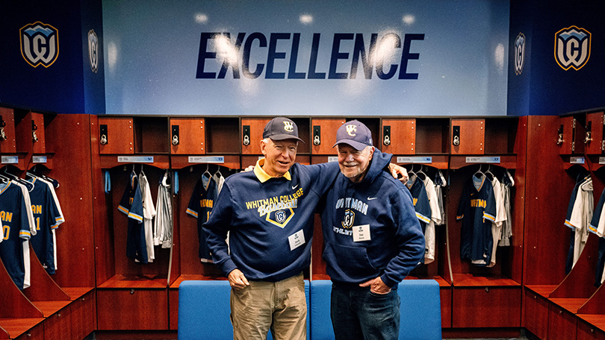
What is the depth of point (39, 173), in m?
3.332
